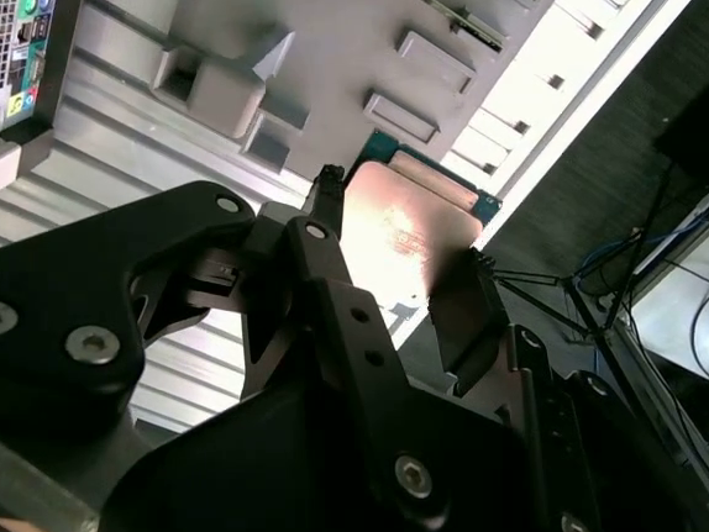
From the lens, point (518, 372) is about 10.0 cm away.
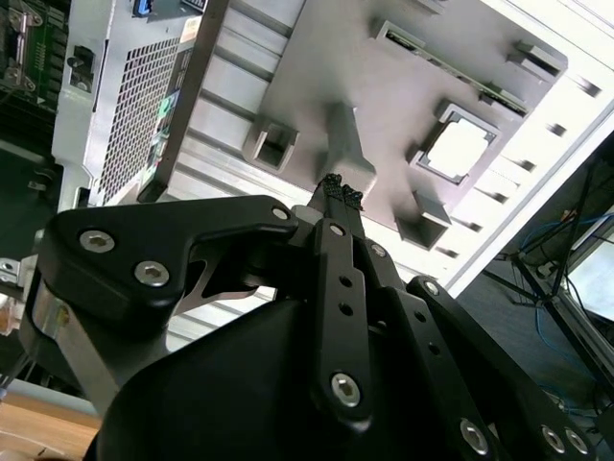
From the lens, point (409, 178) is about 37.4 cm away.
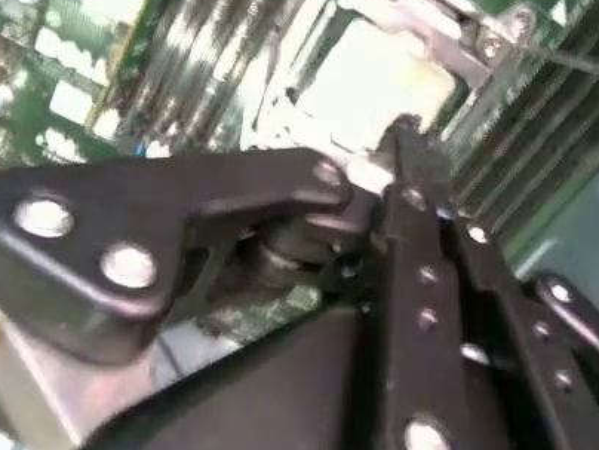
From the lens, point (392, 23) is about 19.2 cm away.
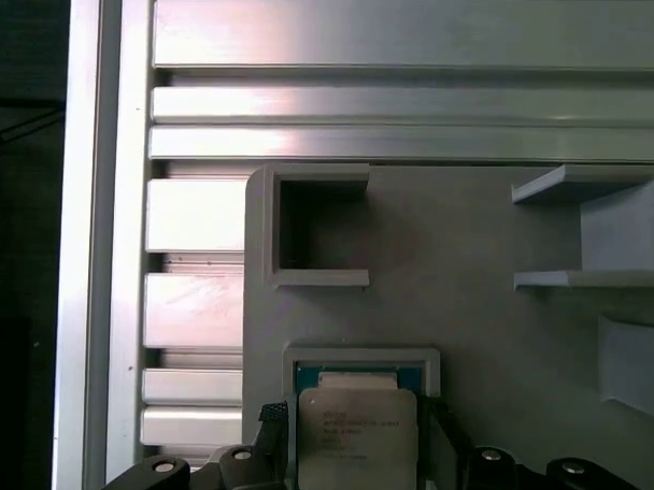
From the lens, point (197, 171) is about 18.5 cm away.
